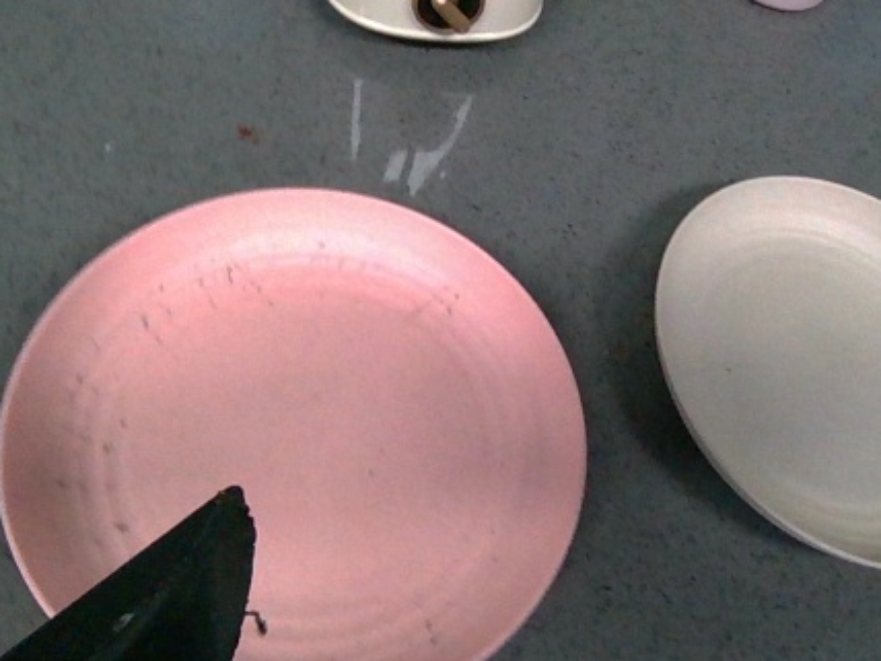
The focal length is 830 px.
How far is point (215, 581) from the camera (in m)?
0.087
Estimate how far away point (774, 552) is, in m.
0.369
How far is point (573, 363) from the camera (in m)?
0.397
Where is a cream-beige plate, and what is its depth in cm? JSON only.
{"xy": [851, 375], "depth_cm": 42.7}
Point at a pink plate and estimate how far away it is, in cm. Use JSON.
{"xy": [320, 351], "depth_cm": 36.6}
